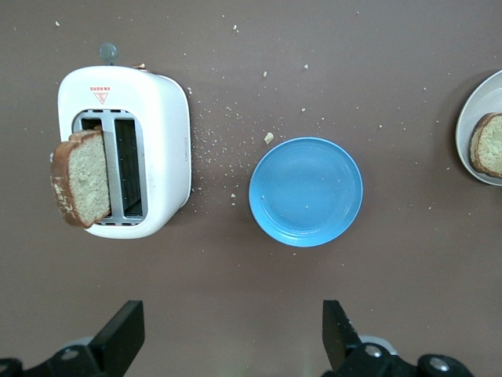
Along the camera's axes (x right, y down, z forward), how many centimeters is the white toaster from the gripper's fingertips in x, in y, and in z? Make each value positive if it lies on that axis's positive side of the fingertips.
-12.6, -16.5, 19.9

